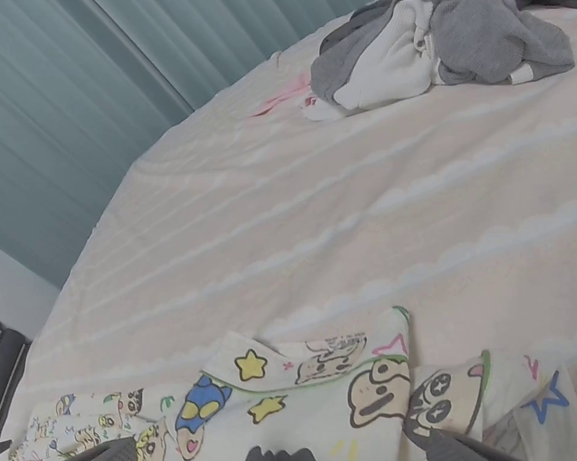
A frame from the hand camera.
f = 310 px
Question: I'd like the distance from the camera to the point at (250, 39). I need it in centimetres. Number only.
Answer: 126.8

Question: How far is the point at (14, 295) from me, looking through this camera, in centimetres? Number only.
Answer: 160.9

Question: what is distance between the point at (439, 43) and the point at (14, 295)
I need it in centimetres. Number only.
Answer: 247.1

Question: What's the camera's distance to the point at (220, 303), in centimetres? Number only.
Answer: 28.5

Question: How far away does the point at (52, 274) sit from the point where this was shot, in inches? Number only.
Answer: 73.9

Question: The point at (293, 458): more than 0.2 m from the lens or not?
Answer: no

